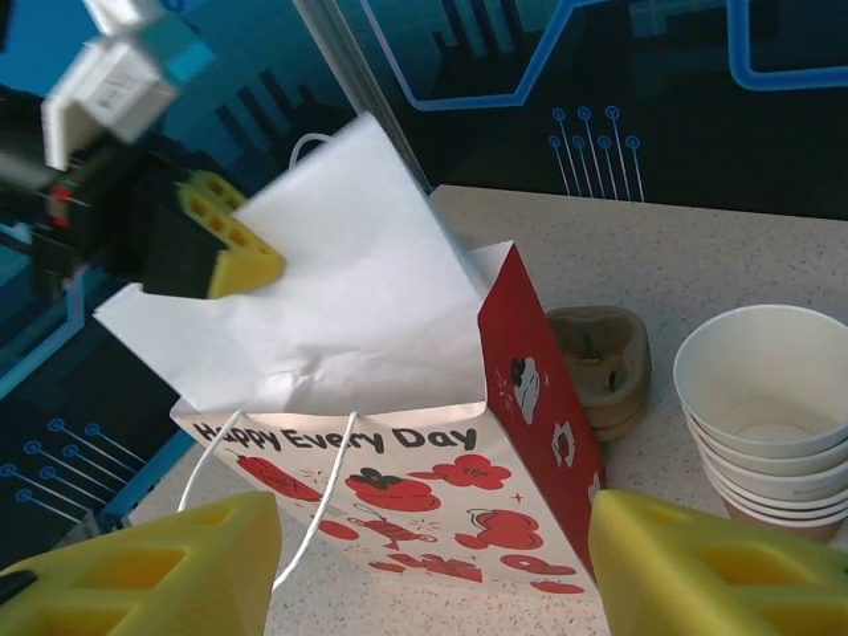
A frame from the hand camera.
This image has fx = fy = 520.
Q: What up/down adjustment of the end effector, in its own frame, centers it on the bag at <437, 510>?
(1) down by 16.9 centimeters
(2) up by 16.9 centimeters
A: (1)
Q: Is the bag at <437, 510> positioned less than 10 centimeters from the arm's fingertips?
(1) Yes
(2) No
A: (2)
